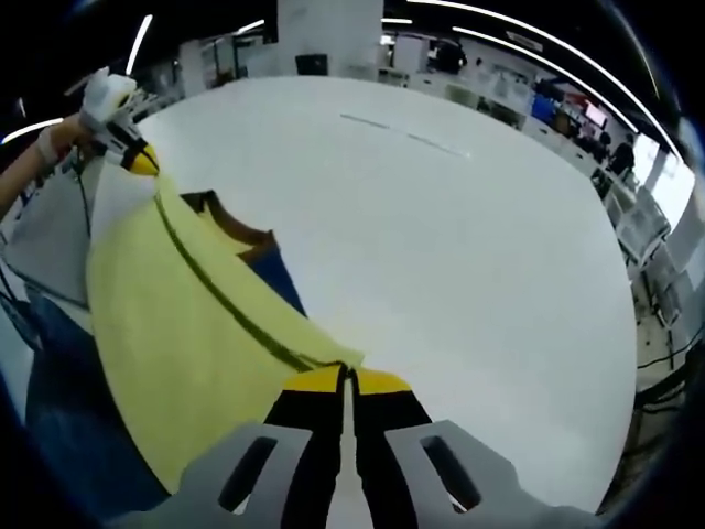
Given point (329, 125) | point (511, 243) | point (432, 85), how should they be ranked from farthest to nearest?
point (432, 85)
point (329, 125)
point (511, 243)

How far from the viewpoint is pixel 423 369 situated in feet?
0.464

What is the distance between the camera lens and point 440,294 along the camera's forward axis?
0.178m

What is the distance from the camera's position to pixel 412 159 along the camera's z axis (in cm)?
32.4

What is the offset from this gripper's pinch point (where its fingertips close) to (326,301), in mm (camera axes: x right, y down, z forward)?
(-27, -29, 45)

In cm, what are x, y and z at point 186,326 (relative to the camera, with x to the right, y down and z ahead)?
(-12.5, 4.7, 14.6)

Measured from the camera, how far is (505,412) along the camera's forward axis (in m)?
0.115

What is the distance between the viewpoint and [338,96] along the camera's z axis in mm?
604

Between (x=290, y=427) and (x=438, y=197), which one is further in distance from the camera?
(x=438, y=197)

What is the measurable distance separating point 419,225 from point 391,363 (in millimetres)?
142

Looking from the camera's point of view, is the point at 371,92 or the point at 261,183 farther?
the point at 371,92

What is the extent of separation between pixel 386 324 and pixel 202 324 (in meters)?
0.139

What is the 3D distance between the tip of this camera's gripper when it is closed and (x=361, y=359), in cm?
0.7

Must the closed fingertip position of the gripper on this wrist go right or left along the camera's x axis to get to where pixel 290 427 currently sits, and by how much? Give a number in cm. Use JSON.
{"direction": "left", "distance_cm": 3.0}

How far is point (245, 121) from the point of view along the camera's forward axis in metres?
0.458

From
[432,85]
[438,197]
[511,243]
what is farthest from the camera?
[432,85]

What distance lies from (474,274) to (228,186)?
30.5 centimetres

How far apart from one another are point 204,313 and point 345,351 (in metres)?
0.112

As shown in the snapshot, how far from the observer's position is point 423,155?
33.4 cm

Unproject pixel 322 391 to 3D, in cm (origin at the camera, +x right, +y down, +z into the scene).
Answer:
(-1.0, 5.0, 8.3)

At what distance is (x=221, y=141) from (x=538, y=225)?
0.578 metres

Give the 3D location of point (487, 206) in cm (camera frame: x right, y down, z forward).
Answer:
(18.3, -7.8, 26.0)

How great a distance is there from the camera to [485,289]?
0.182m

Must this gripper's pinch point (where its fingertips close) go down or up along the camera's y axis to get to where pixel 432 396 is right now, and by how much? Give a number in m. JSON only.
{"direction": "down", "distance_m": 0.030}

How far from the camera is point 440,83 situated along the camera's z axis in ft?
5.114

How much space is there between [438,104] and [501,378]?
0.867 metres
